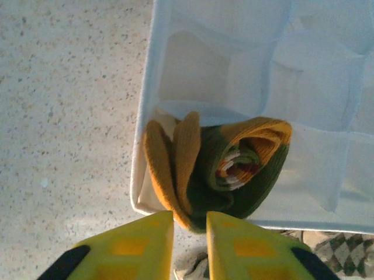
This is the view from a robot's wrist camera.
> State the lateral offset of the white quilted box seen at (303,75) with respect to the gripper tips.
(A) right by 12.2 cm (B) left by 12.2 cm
A
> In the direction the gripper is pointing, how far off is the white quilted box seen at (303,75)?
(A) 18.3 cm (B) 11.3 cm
A
